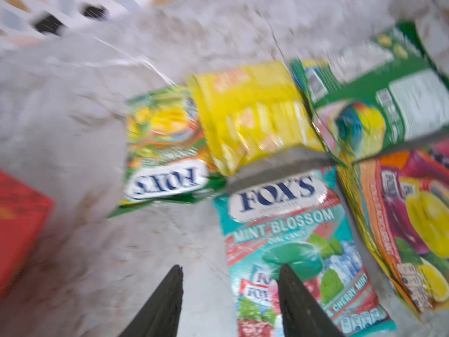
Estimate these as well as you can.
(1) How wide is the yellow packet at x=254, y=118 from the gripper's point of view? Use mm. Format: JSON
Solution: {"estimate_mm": 110}
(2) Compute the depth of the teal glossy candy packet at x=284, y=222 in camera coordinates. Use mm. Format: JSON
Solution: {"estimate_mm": 181}
